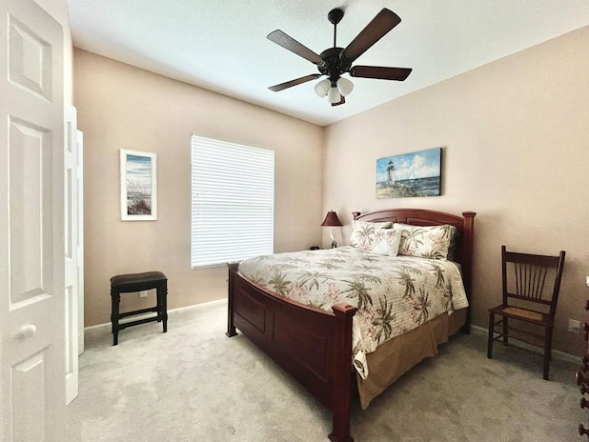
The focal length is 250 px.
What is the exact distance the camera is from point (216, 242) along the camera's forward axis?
367cm

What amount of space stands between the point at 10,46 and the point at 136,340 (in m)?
2.59

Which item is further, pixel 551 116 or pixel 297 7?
pixel 551 116

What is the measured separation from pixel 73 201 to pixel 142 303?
62.7 inches

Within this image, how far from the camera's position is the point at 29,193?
3.30 ft

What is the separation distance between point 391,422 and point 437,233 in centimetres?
196

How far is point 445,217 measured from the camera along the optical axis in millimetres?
3141

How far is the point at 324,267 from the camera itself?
7.72 ft

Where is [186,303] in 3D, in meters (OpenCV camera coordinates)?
(-1.45, 1.10, 3.39)

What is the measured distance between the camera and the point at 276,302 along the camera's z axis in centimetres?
204

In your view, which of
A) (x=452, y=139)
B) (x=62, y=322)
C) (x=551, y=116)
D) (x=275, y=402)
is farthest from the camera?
(x=452, y=139)

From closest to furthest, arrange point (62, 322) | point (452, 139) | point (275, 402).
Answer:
point (62, 322) < point (275, 402) < point (452, 139)

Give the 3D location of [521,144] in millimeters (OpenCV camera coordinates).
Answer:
(2321, -785, 2619)

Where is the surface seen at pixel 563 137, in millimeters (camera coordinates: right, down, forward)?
(2501, -776, 2387)

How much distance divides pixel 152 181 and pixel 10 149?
2.26m

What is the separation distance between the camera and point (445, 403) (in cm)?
181

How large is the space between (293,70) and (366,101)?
4.45 ft

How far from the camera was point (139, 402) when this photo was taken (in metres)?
1.77

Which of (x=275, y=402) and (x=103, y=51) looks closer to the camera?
(x=275, y=402)

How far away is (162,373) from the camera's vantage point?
2096 mm

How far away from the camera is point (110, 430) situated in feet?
5.05

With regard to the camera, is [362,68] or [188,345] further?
[188,345]

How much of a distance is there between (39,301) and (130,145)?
2.43 meters
